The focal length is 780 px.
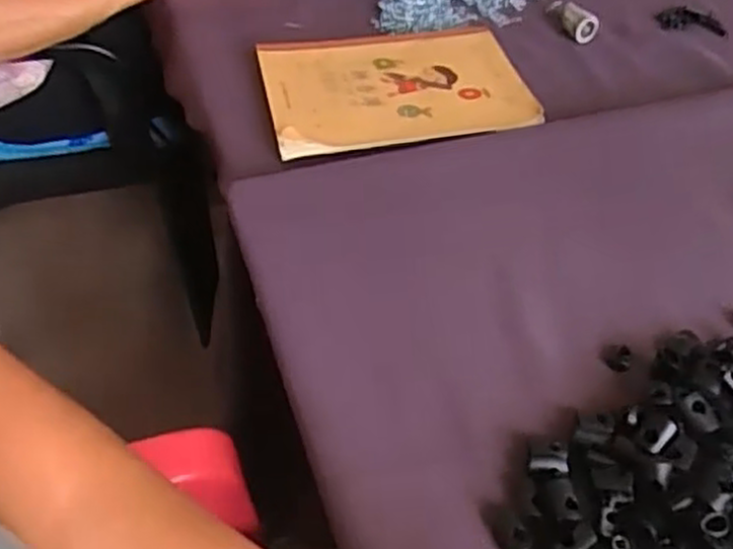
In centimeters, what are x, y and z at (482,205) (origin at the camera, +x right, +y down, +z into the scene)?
(7.9, -4.8, 52.8)

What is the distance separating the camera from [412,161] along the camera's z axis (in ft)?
1.848

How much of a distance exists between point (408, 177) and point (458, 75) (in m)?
0.155

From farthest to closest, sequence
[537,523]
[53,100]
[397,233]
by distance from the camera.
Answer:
1. [53,100]
2. [397,233]
3. [537,523]

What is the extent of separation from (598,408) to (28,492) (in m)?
0.279

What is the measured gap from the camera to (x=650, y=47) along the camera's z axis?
2.407 feet

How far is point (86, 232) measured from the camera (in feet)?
4.405

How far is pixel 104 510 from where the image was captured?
29.8 centimetres

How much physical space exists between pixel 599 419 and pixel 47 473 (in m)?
0.267

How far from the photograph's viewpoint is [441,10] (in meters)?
0.746

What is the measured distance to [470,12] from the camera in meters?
0.750

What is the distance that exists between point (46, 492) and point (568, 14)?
619mm

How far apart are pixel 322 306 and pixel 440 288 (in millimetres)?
73

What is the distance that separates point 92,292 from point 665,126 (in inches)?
42.54

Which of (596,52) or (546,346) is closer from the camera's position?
(546,346)

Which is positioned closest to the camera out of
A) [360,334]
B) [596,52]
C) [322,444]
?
[322,444]

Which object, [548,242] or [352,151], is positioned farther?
[352,151]

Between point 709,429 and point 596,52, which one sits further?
point 596,52

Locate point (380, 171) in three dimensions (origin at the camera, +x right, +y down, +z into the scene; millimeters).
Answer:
(10, -73, 549)

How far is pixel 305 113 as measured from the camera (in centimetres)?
60.7

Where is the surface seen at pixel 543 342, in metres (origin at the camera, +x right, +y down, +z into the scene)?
(0.104, 0.040, 0.457)

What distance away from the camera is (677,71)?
0.712m

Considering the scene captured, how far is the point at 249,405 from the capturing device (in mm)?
865
